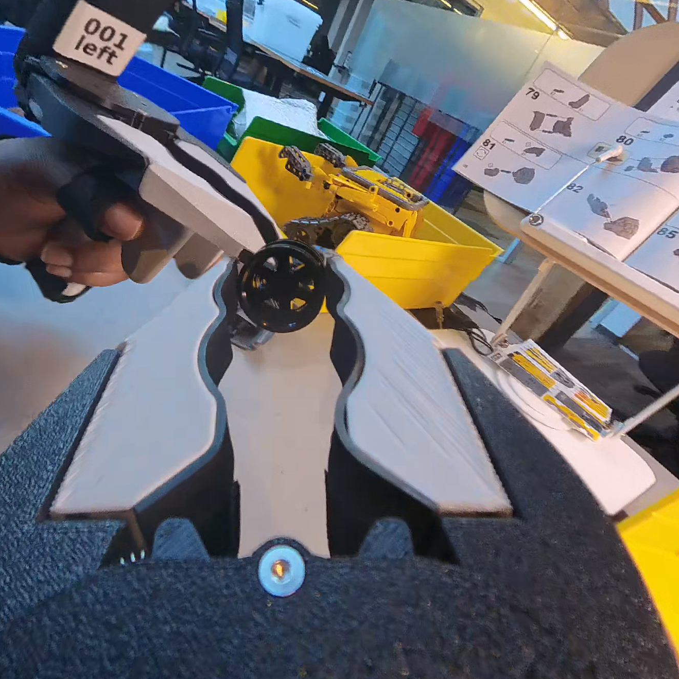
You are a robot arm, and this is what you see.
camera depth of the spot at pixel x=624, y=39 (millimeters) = 418
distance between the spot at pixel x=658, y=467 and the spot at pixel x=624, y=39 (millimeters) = 439
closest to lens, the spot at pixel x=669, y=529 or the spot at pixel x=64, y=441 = spot at pixel x=64, y=441
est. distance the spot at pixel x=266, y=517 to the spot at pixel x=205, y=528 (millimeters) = 39
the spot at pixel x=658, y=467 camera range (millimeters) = 509
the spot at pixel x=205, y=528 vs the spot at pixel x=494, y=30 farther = spot at pixel x=494, y=30
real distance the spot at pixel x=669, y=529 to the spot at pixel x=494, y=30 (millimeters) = 5437
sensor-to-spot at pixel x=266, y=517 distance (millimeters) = 233
